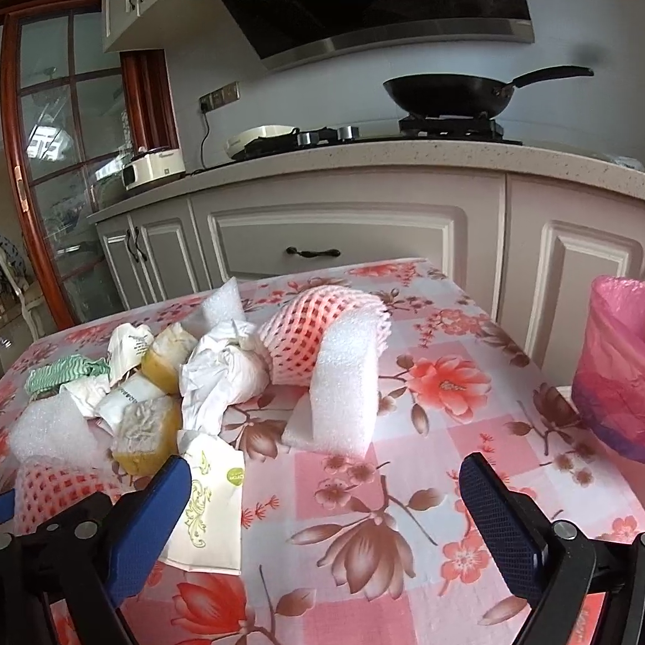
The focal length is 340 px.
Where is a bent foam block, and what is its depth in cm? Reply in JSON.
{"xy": [339, 388], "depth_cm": 19.8}
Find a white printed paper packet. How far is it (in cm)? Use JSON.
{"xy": [207, 509], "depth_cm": 17.2}
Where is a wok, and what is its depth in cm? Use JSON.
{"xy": [450, 92], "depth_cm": 48.4}
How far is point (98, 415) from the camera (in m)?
0.265
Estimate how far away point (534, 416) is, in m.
0.233
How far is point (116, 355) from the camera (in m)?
0.318
